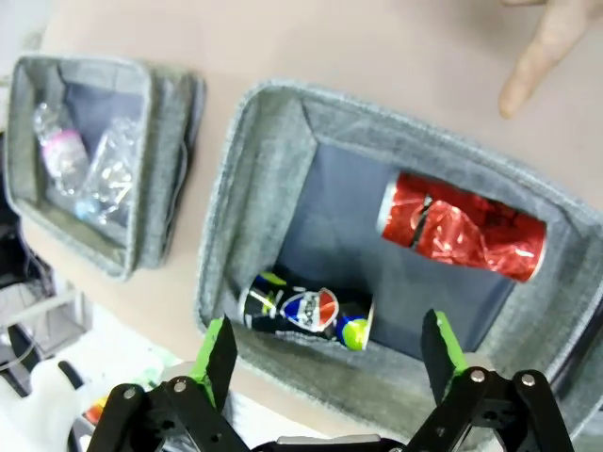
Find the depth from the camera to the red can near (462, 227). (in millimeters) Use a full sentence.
The red can near (462, 227) has a depth from the camera of 220 millimeters.
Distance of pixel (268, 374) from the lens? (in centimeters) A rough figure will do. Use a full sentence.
The estimated depth of pixel (268, 374) from the camera is 27 centimeters.
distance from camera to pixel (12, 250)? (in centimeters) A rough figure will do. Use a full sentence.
In this image, the depth of pixel (12, 250) is roughly 187 centimeters.
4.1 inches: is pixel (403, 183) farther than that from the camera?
yes
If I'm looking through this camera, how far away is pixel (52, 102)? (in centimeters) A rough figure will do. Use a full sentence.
Pixel (52, 102) lies at roughly 38 centimeters from the camera.
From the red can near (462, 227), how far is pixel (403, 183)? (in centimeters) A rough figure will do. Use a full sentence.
As the crow flies, the red can near (462, 227) to pixel (403, 183) is 5 centimeters.
